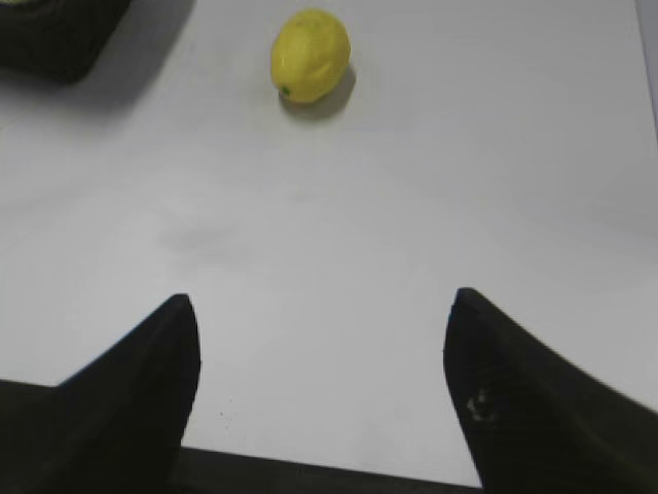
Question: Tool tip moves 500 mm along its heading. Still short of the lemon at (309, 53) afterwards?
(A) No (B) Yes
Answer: (A)

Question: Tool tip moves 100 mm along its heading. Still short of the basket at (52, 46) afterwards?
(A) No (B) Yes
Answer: (B)

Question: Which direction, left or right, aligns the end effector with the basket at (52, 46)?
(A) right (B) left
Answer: (B)

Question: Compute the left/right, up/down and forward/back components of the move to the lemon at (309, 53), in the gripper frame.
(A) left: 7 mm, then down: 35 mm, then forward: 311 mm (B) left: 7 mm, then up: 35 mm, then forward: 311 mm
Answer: (B)

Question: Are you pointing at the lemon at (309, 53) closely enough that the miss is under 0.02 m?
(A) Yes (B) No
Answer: (B)

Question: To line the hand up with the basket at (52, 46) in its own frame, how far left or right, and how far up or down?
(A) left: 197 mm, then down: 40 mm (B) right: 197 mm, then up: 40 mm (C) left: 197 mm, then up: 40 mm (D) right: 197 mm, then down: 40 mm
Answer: (C)

